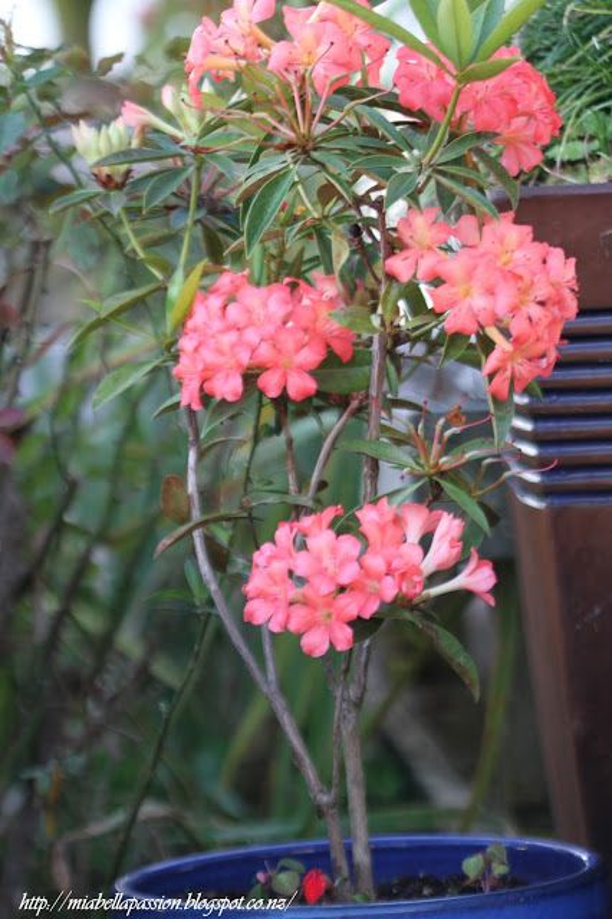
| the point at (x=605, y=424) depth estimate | 1.49 m. |
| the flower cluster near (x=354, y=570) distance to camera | 1.28 m. |
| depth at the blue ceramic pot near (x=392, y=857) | 1.50 m. |
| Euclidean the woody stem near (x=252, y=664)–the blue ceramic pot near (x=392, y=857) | 0.20 m. |
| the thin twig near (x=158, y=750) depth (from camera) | 1.66 m. |
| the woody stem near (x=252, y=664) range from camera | 1.41 m. |
